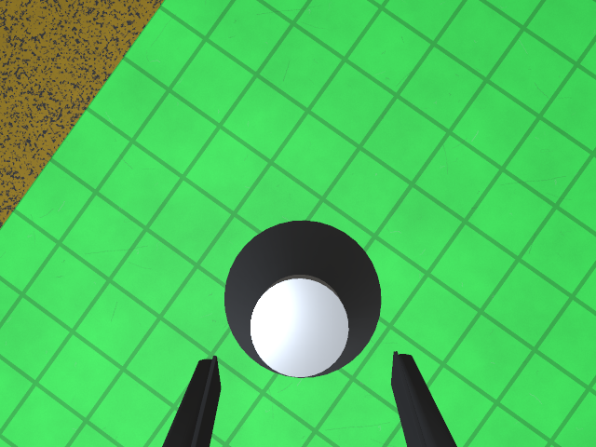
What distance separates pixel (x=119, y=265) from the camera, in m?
0.333m
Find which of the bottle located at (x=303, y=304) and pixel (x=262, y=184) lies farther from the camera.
Pixel (x=262, y=184)
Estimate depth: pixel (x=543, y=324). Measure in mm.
324mm
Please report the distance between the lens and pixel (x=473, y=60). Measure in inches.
13.0in
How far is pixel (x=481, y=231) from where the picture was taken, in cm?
32.6cm
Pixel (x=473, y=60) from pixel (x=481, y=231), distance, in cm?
12.7cm
